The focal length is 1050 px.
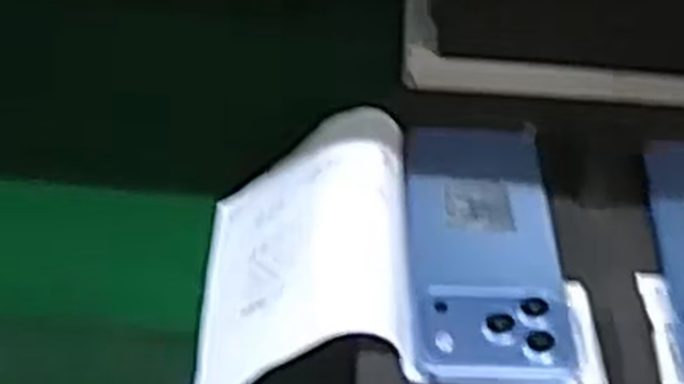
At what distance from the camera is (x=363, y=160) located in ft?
1.69

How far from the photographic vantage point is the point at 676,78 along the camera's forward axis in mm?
679

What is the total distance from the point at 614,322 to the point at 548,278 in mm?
38

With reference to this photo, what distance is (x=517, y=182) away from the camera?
54.9cm

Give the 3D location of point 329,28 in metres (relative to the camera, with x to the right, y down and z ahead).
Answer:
(-0.010, -0.126, 0.809)

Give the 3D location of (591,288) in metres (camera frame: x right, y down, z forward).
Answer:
(0.124, 0.048, 0.518)

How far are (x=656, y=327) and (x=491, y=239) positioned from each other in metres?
0.09

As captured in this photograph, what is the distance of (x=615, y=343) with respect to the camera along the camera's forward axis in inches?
19.52

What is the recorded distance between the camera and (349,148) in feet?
1.71

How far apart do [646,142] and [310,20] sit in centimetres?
31.8

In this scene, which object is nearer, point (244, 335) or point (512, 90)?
point (244, 335)

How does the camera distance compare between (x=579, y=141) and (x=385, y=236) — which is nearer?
(x=385, y=236)

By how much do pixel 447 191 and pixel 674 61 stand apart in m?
0.25

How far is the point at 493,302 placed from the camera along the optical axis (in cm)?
49.3

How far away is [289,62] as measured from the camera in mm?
803

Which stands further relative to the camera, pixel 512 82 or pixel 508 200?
pixel 512 82

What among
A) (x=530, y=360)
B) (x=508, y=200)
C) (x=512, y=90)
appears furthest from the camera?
(x=512, y=90)

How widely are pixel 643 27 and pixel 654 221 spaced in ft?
0.61

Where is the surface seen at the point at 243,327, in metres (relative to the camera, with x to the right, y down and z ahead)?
(-0.046, 0.063, 0.487)

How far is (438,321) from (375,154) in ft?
0.29

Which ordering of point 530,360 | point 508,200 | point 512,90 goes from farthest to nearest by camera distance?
point 512,90, point 508,200, point 530,360

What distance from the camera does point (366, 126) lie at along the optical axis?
538 millimetres

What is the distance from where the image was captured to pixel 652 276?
0.52 meters
